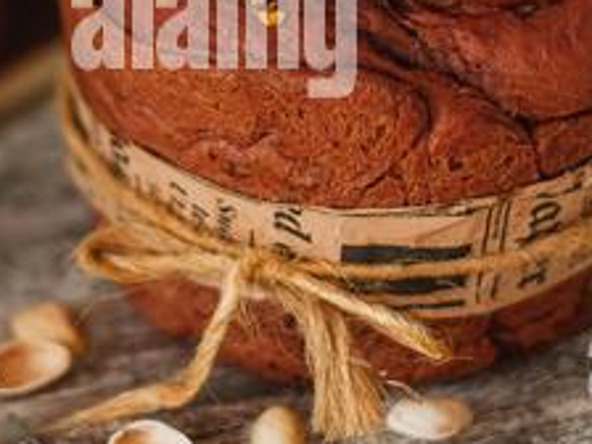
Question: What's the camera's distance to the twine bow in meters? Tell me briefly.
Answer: 0.645 m, roughly.

